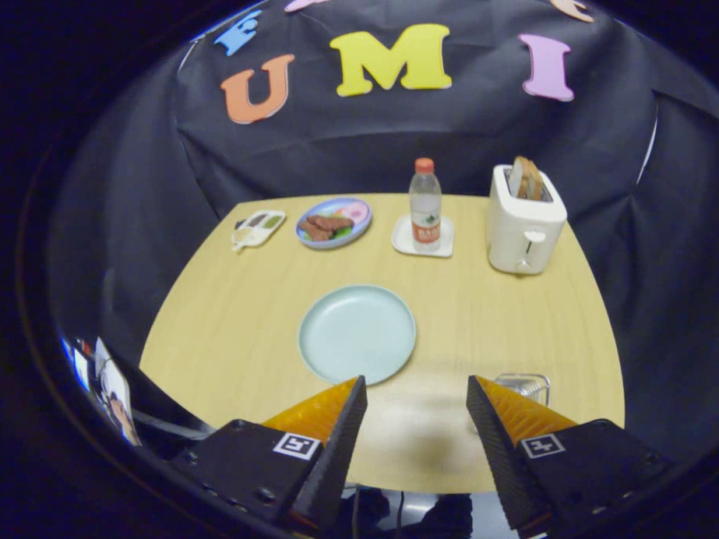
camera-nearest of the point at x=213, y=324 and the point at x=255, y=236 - The point at x=213, y=324
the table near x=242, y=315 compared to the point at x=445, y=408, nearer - The point at x=445, y=408
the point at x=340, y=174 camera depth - 0.82m
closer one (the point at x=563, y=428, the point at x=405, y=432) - The point at x=563, y=428
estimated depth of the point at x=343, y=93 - 0.59m
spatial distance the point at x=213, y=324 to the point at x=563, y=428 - 0.64m
